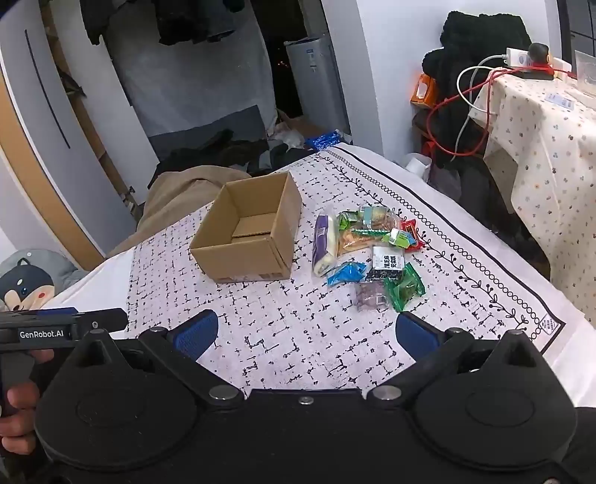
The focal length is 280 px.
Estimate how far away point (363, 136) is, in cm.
112.4
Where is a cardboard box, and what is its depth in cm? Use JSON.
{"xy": [259, 252], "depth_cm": 41.1}
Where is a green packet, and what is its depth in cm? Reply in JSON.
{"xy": [400, 291], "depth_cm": 35.7}
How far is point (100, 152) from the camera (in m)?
1.43
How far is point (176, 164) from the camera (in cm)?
160.0
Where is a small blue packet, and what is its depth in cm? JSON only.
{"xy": [350, 271], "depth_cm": 40.8}
